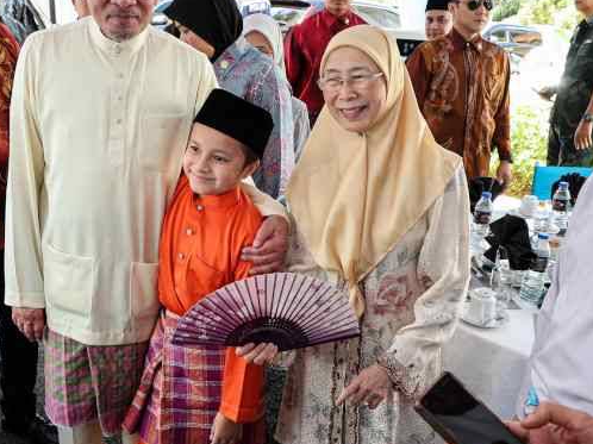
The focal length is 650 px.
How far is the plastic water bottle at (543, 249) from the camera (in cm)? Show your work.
Opposite edges: (542, 231), (541, 272)
True span ≈ 15.9 cm
Span in the image = sqrt((542 - 541)^2 + (272 - 231)^2) = 41 px
Depth = focal length * true span / span in the image = 650 * 15.9 / 41 = 252.1 cm
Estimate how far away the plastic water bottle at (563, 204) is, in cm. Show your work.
Opposite edges: (561, 181), (561, 232)
True span ≈ 25.7 cm
Span in the image = 232 - 181 = 51 px
Depth = focal length * true span / span in the image = 650 * 25.7 / 51 = 327.5 cm
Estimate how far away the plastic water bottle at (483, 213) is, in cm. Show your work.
Opposite edges: (486, 190), (480, 235)
True span ≈ 20.9 cm
Span in the image = sqrt((486 - 480)^2 + (235 - 190)^2) = 45 px
Depth = focal length * true span / span in the image = 650 * 20.9 / 45 = 301.9 cm
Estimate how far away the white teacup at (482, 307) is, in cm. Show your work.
Opposite edges: (481, 286), (481, 328)
True span ≈ 13.2 cm
Span in the image = 328 - 286 = 42 px
Depth = focal length * true span / span in the image = 650 * 13.2 / 42 = 204.3 cm
